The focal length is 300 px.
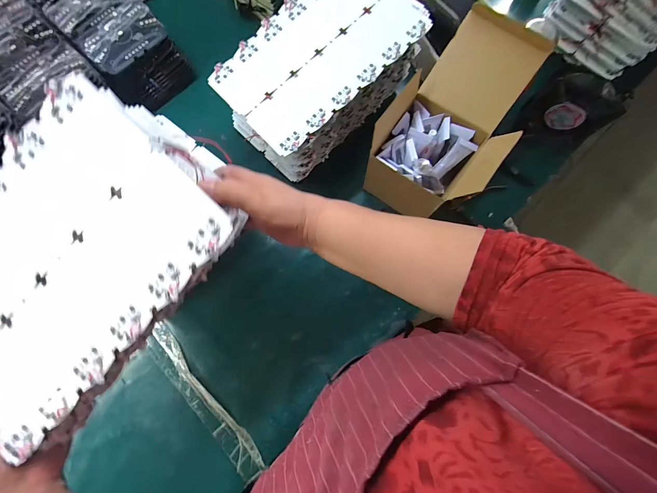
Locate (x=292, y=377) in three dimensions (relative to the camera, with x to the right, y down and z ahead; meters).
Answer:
(-0.063, 0.227, 0.517)

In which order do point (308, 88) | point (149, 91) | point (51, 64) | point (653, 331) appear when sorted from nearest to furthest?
point (653, 331) → point (308, 88) → point (51, 64) → point (149, 91)

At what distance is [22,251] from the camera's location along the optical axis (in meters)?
0.26

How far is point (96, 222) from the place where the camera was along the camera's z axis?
0.826 feet

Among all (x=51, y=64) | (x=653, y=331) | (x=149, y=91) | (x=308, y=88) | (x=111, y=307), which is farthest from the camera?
(x=149, y=91)

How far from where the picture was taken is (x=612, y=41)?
1.834ft

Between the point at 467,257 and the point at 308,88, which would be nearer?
the point at 467,257

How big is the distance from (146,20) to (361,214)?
1.901ft

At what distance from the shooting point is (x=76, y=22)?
1.729 feet

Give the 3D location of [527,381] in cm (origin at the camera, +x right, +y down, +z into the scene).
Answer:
(10.8, 7.3, 16.1)

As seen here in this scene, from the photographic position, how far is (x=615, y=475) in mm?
118

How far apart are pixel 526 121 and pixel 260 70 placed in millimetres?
527

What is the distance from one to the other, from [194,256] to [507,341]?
0.25 meters

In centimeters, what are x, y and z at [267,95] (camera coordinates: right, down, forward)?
(-9.1, -22.4, 44.1)

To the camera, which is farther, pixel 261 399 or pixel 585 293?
pixel 261 399

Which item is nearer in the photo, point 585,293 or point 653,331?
point 653,331

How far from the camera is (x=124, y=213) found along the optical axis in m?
0.25

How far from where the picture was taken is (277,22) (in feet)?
1.51

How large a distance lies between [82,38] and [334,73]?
46.7 centimetres

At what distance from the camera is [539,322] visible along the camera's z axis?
0.644ft

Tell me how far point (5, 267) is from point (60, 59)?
1.435ft

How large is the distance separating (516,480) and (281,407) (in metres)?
0.44

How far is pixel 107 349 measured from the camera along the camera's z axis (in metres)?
0.26
